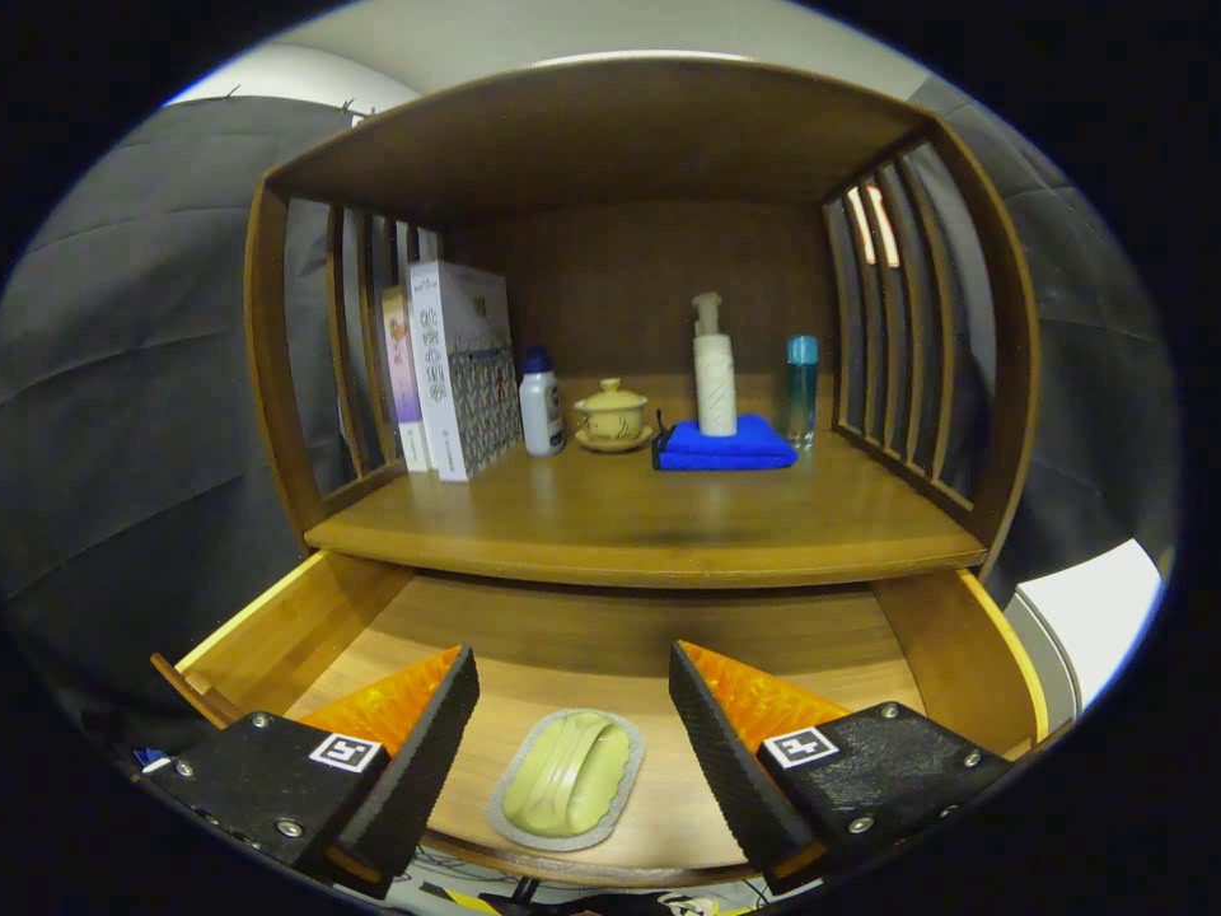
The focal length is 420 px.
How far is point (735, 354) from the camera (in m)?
0.478
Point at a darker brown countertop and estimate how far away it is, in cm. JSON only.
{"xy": [634, 517], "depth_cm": 30.0}
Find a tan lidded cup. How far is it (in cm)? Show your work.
Pixel: (614, 414)
Endpoints: (571, 420), (646, 412)
Apparent size = √((646 - 571)² + (420 - 412)²) = 75 px
True size ≈ 8.2 cm
Distance = focal length × true size / apparent size = 420 × 8.2 / 75 = 45.9 cm
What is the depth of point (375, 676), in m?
0.279
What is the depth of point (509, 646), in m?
0.313
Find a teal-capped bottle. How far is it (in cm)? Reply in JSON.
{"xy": [803, 387], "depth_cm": 39.1}
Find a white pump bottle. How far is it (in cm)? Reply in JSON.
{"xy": [714, 370], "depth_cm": 41.8}
